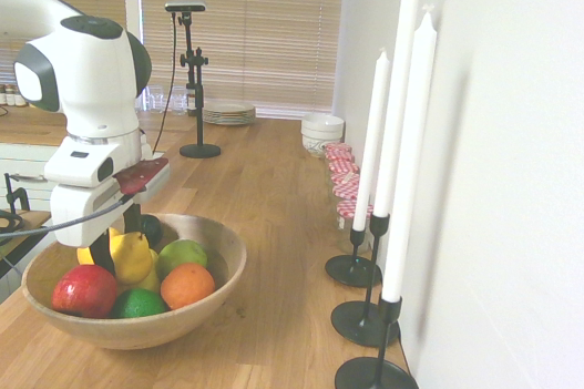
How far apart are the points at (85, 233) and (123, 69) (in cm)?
20.0
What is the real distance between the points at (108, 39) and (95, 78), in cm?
4.6
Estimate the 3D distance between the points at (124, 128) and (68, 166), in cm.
8.0
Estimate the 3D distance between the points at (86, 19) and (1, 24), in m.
0.248
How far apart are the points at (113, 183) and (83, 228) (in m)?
0.079
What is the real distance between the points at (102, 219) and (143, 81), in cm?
20.9
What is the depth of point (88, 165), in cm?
49.4
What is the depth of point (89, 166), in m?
0.493
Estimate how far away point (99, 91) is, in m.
0.491
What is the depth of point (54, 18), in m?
0.664
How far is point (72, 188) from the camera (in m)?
0.497
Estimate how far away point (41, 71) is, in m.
0.505
